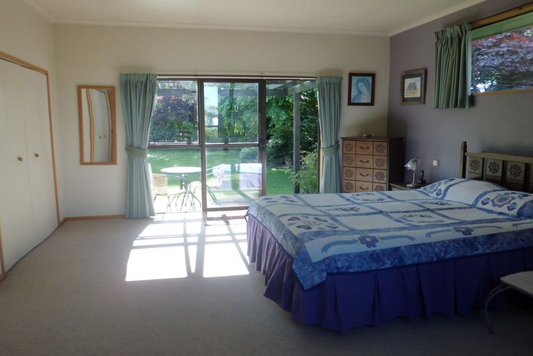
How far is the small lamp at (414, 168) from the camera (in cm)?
506.7
